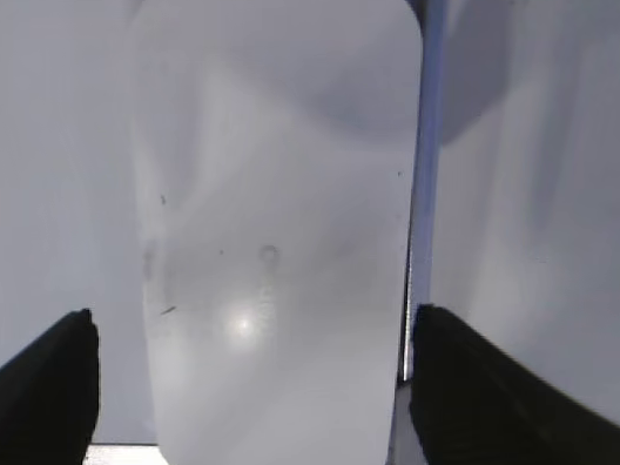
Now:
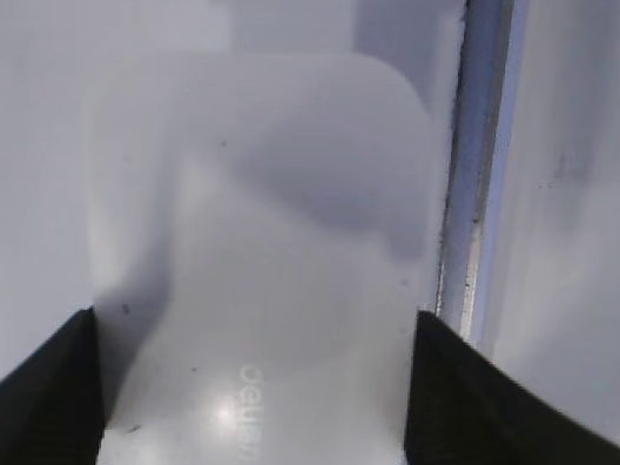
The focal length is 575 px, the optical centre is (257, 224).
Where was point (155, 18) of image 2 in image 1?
out of view
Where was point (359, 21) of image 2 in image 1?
out of view
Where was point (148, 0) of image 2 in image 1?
out of view
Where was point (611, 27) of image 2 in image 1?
out of view
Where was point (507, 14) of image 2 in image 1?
out of view
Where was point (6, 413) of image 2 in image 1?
on the gripper
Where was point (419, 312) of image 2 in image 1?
on the gripper
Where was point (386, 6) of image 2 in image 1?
out of view
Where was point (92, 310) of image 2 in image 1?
on the gripper
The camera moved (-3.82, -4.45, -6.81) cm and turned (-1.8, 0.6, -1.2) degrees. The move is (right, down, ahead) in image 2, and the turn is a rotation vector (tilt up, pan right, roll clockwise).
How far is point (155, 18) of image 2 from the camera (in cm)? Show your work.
Match in image 1: out of view, so can't triangulate
Depth by eye ≈ 20.2 cm
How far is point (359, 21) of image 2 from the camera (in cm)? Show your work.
Match in image 1: out of view, so can't triangulate
Depth by eye ≈ 19.4 cm
